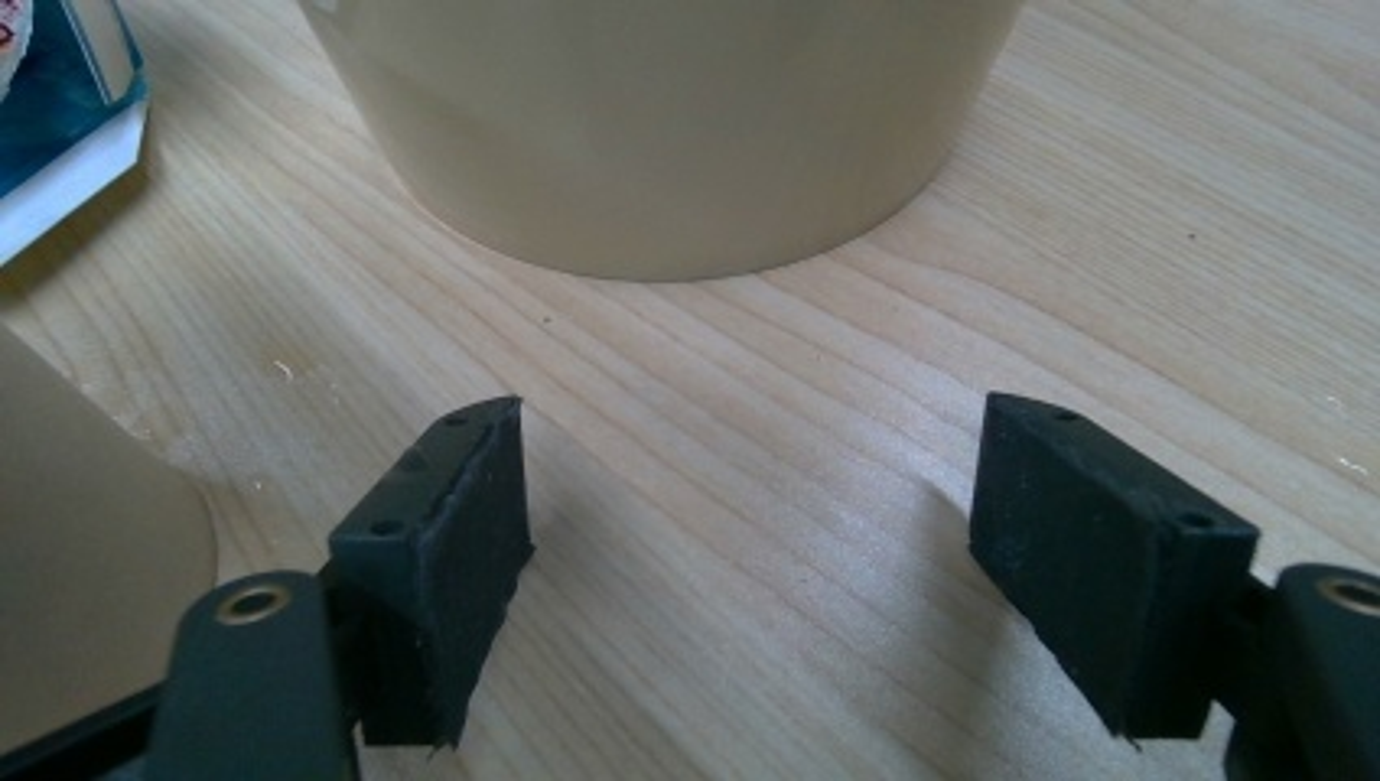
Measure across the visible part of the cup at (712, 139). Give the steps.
Physical span: about 10.7 cm
Edges: (375, 139), (952, 139)
Span in the image = 952 - 375 = 577 px
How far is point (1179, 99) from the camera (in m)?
0.155
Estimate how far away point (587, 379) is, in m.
0.120
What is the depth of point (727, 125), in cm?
10.1
